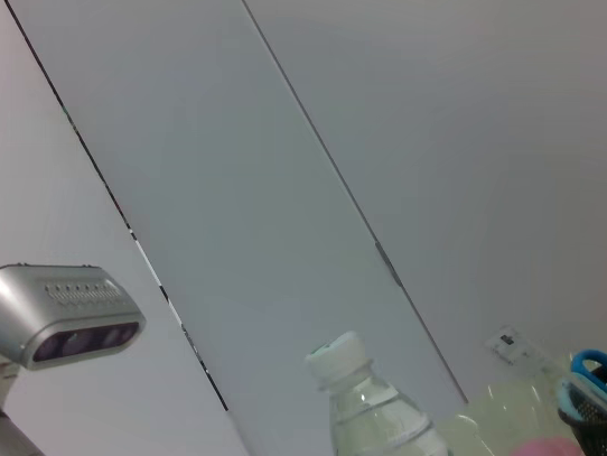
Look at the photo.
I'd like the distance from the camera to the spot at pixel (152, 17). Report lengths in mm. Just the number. 764
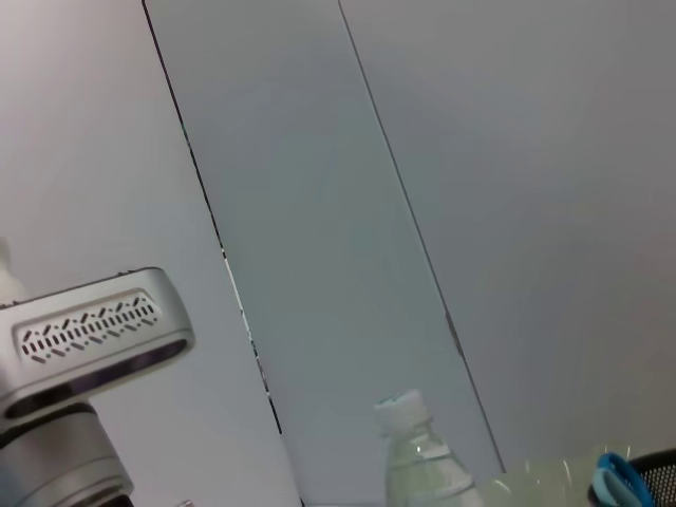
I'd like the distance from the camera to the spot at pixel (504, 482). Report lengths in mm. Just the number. 592
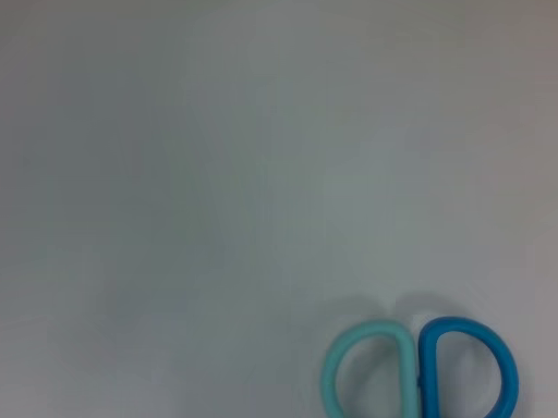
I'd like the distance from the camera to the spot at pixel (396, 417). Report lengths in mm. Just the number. 186
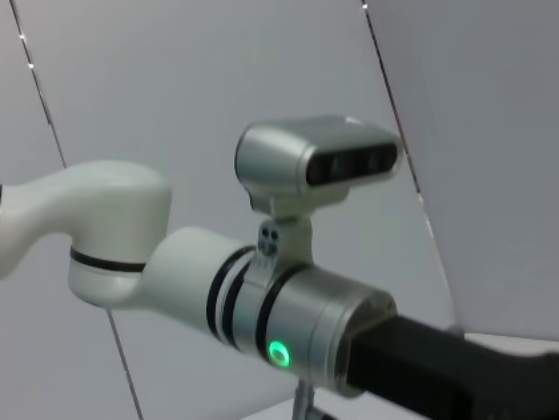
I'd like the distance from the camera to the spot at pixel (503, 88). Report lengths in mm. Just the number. 810
